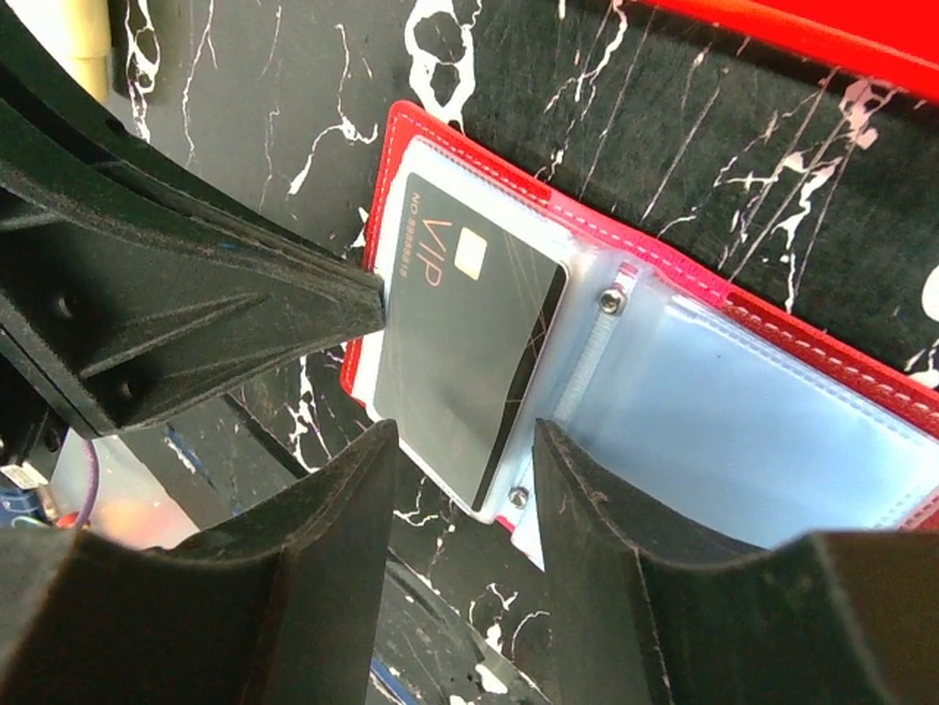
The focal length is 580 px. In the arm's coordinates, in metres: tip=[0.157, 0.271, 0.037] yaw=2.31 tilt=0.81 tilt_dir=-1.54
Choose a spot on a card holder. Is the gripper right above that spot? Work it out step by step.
Card holder: at (735, 411)
Where the gripper would land: (497, 415)
Gap right in the image ≈ 0.059 m
Gap up in the image ≈ 0.017 m
Image right, in the arm's axes = (cos(yaw), sin(yaw)) = (cos(2.31), sin(2.31)) = (-0.674, 0.739)
Image up, in the arm's axes = (-sin(yaw), cos(yaw)) = (-0.739, -0.674)
Move = gap right * image right + gap up * image up = 0.059 * (-0.674, 0.739) + 0.017 * (-0.739, -0.674) = (-0.052, 0.032) m
Goal = tip + move = (0.157, 0.271) + (-0.052, 0.032) = (0.105, 0.303) m
Length of the move = sqrt((-0.052)^2 + 0.032^2) = 0.061 m
Lined up (within 0.02 m)? 0.061 >= 0.02, so no
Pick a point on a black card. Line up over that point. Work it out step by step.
Black card: at (474, 297)
Where the gripper would land: (497, 415)
Gap right in the image ≈ -0.008 m
Gap up in the image ≈ 0.031 m
Image right, in the arm's axes = (cos(yaw), sin(yaw)) = (cos(2.31), sin(2.31)) = (-0.674, 0.739)
Image up, in the arm's axes = (-sin(yaw), cos(yaw)) = (-0.739, -0.674)
Move = gap right * image right + gap up * image up = -0.008 * (-0.674, 0.739) + 0.031 * (-0.739, -0.674) = (-0.018, -0.027) m
Goal = tip + move = (0.157, 0.271) + (-0.018, -0.027) = (0.139, 0.244) m
Length of the move = sqrt((-0.018)^2 + (-0.027)^2) = 0.032 m
Lined up before the move (within 0.02 m)? 0.032 >= 0.02, so no
